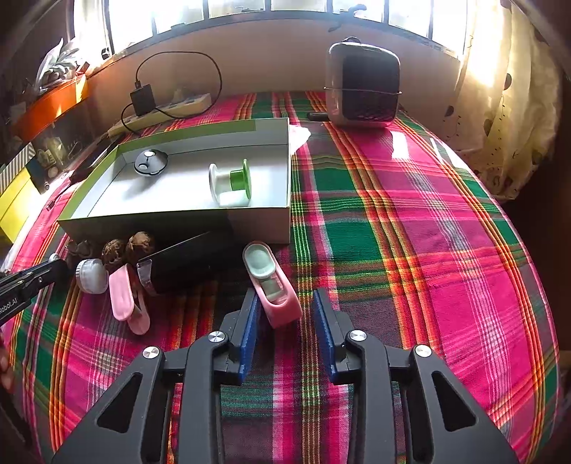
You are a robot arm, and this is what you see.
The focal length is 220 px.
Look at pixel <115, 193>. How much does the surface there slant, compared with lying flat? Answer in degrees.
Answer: 1°
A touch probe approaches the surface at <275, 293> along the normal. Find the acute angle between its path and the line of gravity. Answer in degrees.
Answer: 10°
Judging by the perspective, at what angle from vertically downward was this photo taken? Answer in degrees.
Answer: 41°
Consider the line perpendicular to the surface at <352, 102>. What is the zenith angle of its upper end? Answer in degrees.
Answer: 87°
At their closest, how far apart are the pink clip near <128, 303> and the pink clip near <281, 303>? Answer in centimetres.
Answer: 7.0 cm
